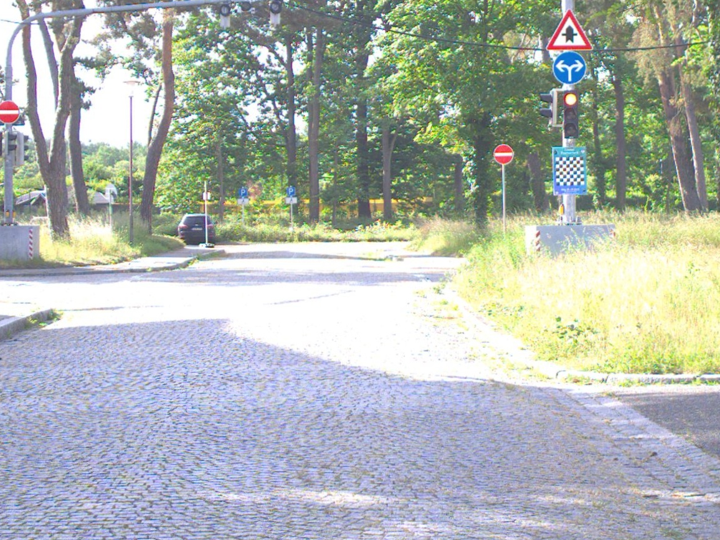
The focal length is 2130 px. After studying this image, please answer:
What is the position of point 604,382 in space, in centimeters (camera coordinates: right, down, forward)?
(220, 101, 1922)

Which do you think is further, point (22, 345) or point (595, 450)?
point (22, 345)

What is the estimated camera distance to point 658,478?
40.8 feet

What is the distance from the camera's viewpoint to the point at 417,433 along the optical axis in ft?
46.6

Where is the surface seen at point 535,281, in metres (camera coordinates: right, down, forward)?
(2.40, 0.16, 29.19)

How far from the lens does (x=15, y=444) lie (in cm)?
1362

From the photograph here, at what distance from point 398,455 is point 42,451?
222 cm

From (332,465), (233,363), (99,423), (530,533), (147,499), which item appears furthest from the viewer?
(233,363)

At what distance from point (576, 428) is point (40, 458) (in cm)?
390

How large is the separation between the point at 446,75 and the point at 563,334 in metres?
48.4

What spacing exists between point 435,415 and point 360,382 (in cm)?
296

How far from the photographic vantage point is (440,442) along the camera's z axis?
45.1ft

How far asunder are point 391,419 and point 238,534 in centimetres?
530

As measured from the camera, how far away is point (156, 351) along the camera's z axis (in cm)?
2246

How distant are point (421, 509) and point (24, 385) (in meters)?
8.51

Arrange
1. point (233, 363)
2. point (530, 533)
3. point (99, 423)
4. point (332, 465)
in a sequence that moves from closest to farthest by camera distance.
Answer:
1. point (530, 533)
2. point (332, 465)
3. point (99, 423)
4. point (233, 363)

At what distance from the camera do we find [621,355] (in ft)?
66.5

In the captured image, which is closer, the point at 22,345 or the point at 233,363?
the point at 233,363

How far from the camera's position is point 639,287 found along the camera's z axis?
76.1ft

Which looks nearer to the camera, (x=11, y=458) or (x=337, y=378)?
(x=11, y=458)

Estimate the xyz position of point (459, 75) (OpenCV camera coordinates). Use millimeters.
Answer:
(3242, -6289, 69324)

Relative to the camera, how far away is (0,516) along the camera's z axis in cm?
1043

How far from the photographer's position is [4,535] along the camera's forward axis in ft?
32.1
